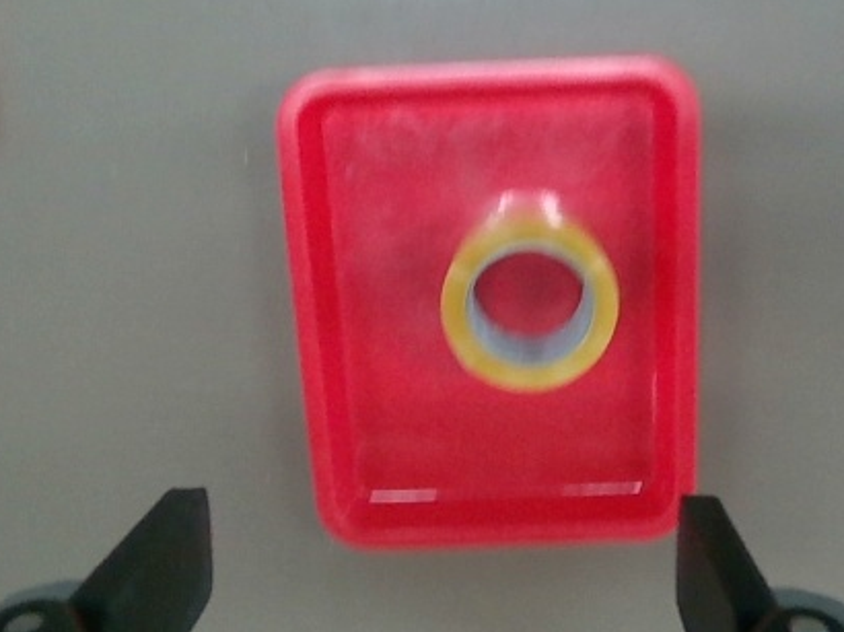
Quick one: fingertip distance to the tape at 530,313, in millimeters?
It's 389 mm.
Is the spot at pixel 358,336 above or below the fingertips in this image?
In the image, the spot at pixel 358,336 is above the fingertips.
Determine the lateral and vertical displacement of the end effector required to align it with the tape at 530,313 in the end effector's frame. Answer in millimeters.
The in-plane displacement from the gripper axis to the tape at 530,313 amounts to 33 mm to the right and 48 mm down.
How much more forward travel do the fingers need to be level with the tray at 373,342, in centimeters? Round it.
Around 39 cm to go.
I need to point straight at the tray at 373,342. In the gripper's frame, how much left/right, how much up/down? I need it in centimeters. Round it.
Shift 8 cm to the left and 7 cm down.
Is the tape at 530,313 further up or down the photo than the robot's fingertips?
In the photo, the tape at 530,313 appears further up.
